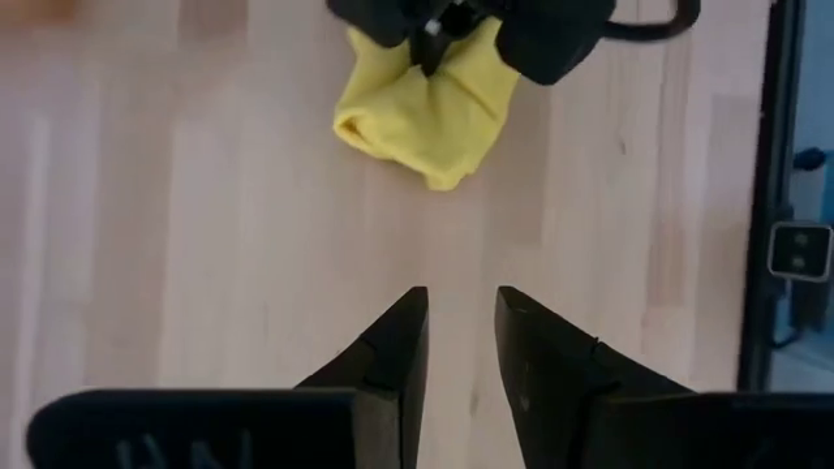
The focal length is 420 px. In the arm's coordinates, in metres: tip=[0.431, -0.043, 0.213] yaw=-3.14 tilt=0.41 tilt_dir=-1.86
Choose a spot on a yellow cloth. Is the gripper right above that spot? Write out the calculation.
Yellow cloth: pixel (421, 121)
Spot straight below the gripper: (400, 275)
Error right in the picture ≈ 0.011 m
Error up in the picture ≈ 0.108 m
Picture right, in the arm's axes = (cos(yaw), sin(yaw)) = (cos(-3.14), sin(-3.14)) = (-1.000, -0.002)
Picture up, in the arm's axes = (-sin(yaw), cos(yaw)) = (0.002, -1.000)
Move = error right * picture right + error up * picture up = 0.011 * (-1.000, -0.002) + 0.108 * (0.002, -1.000) = (-0.011, -0.108) m
Target = tip + move = (0.431, -0.043) + (-0.011, -0.108) = (0.420, -0.151) m
Distance to move = sqrt((-0.011)^2 + (-0.108)^2) = 0.109 m
Lined up (within 0.02 m)? 0.109 >= 0.02, so no
